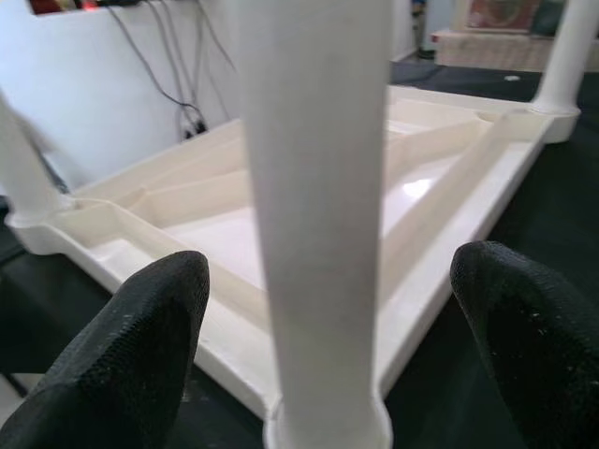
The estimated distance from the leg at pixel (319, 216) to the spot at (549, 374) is 4.9 cm.
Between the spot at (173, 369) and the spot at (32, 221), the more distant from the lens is the spot at (32, 221).
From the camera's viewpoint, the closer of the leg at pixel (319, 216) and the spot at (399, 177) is the leg at pixel (319, 216).
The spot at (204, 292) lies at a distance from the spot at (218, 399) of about 11.6 cm.
